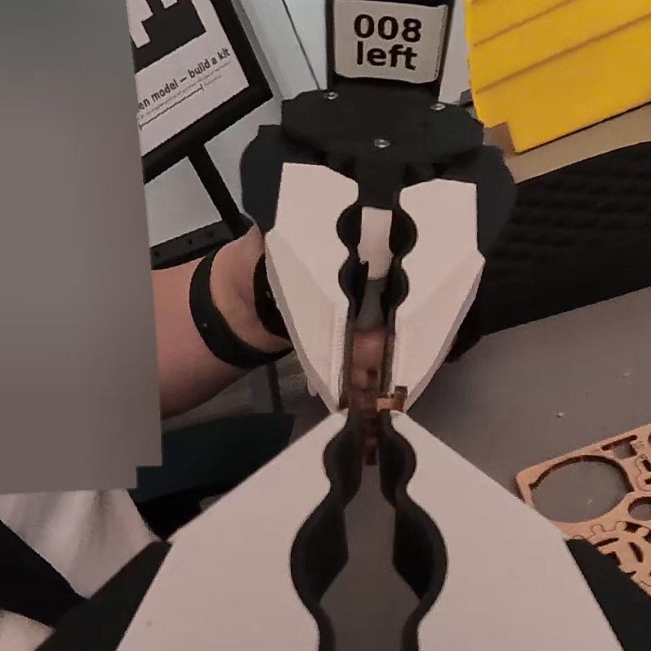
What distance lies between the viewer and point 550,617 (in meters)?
0.074

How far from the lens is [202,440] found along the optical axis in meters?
0.561

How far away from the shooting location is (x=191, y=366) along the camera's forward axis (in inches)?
15.54

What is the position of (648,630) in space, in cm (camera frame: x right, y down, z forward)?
(3.9, 3.7, 7.1)

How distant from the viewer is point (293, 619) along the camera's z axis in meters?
0.077

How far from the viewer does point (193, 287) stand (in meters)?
0.375

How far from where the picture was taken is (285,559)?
0.087 meters

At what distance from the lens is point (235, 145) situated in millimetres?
2785

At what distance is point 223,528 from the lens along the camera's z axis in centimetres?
9.5

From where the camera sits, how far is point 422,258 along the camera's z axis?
194 millimetres
